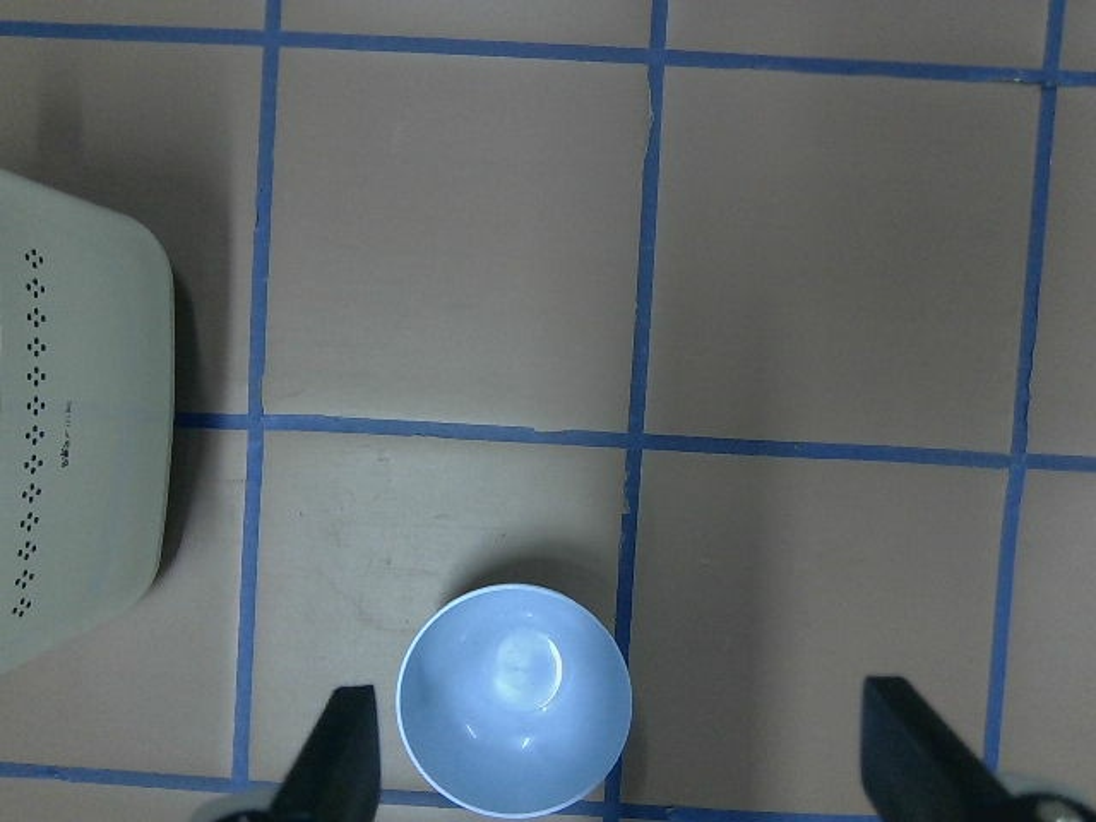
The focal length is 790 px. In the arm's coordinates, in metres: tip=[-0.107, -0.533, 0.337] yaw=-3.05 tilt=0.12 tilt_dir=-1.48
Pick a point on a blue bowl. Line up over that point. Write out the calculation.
Blue bowl: at (511, 689)
Where the gripper would land: (578, 507)
Error right in the picture ≈ -0.045 m
Error up in the picture ≈ -0.115 m
Picture right, in the arm's axes = (cos(yaw), sin(yaw)) = (cos(-3.05), sin(-3.05)) = (-0.996, -0.091)
Picture up, in the arm's axes = (-sin(yaw), cos(yaw)) = (0.091, -0.996)
Move = error right × picture right + error up × picture up = -0.045 × (-0.996, -0.091) + (-0.115) × (0.091, -0.996) = (0.034, 0.119) m
New position = tip + move = (-0.107, -0.533) + (0.034, 0.119) = (-0.073, -0.414) m
Length of the move = √(0.034² + 0.119²) = 0.124 m
Lined up before moving (within 0.02 m)? 0.124 ≥ 0.02, so no
